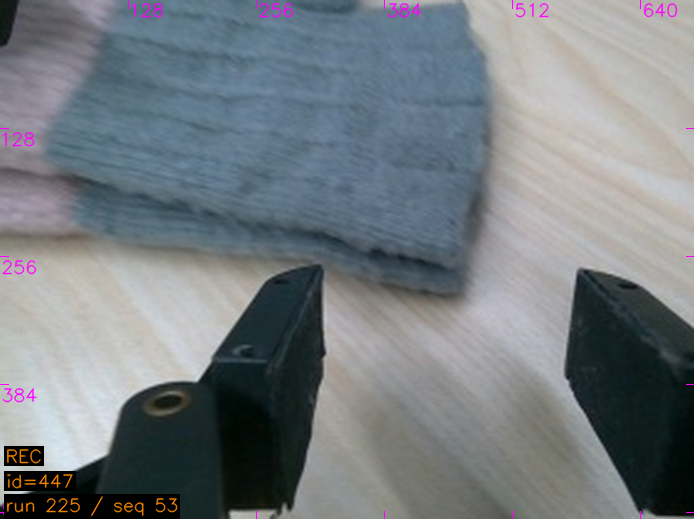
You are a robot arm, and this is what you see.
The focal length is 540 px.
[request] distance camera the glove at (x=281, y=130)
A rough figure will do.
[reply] 15cm
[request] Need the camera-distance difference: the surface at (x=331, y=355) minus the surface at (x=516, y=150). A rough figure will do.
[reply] -2cm
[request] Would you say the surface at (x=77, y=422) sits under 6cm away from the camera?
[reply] No
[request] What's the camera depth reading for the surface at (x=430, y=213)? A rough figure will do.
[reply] 13cm
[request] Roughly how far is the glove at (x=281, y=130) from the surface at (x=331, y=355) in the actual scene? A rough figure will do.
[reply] 6cm
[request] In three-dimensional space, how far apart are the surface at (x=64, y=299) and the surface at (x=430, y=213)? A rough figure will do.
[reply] 10cm
